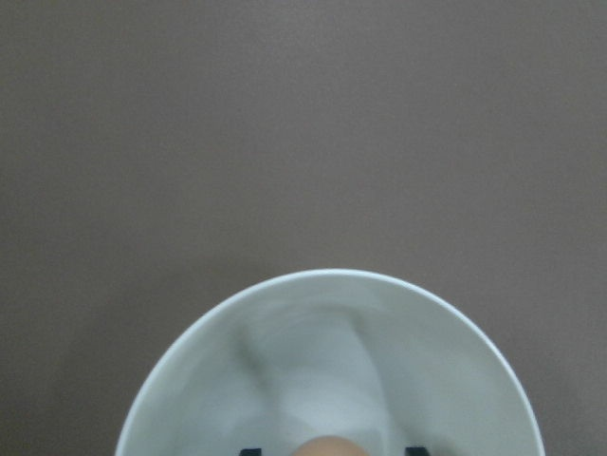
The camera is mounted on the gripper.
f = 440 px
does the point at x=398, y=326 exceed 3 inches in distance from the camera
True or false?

True.

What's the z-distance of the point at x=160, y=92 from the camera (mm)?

170

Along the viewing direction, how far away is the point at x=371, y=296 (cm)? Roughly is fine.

15

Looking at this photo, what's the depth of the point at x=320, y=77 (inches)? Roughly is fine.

7

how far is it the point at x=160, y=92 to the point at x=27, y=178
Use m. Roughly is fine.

0.06

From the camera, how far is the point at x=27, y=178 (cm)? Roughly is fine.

16

